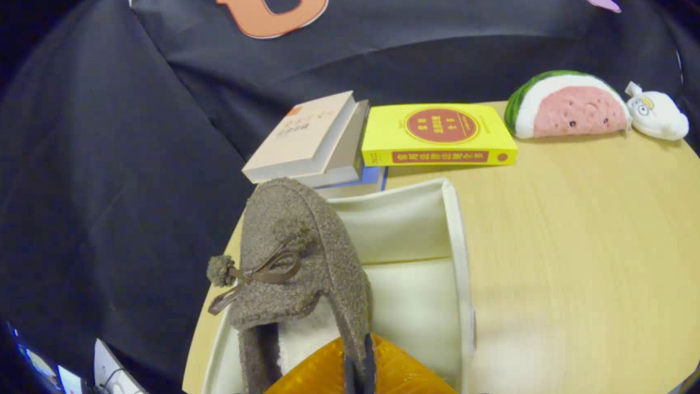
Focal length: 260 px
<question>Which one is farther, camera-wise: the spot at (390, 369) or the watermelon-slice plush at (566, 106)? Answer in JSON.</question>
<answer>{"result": "watermelon-slice plush at (566, 106)"}</answer>
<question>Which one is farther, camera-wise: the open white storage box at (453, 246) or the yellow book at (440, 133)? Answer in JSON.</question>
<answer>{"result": "yellow book"}</answer>
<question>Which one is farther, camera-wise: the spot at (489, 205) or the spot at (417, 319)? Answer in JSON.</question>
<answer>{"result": "spot at (489, 205)"}</answer>
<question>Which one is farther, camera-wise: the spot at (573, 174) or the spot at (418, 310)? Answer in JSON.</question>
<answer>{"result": "spot at (573, 174)"}</answer>
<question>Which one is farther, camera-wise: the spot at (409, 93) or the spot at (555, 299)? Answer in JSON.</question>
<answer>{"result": "spot at (409, 93)"}</answer>
